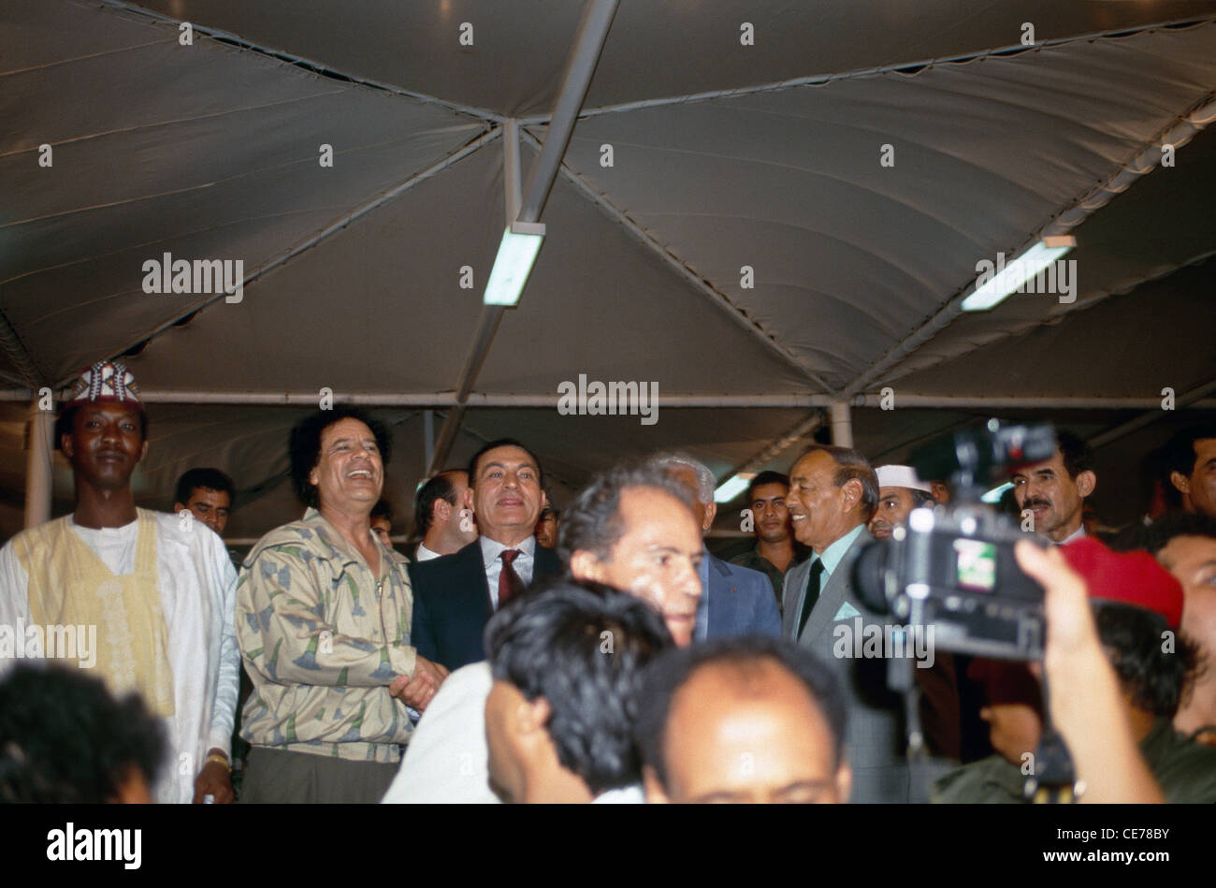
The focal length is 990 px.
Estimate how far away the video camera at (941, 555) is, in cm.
130.6
